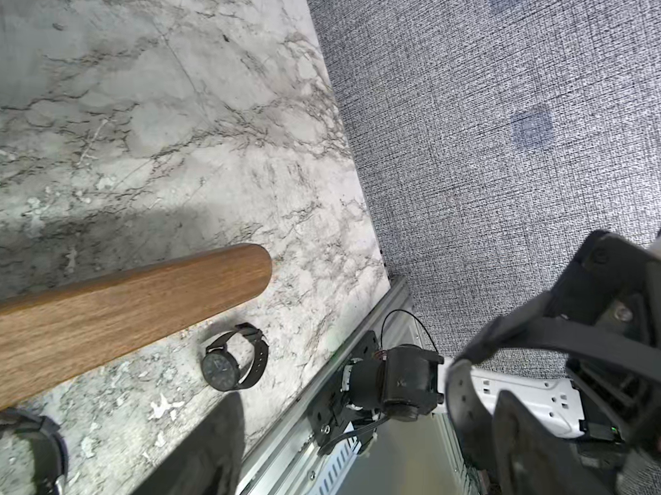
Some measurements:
What is the current distance between the fingertips and the chunky black watch at 220,366? [mm] No need to be exact.
Answer: 277 millimeters
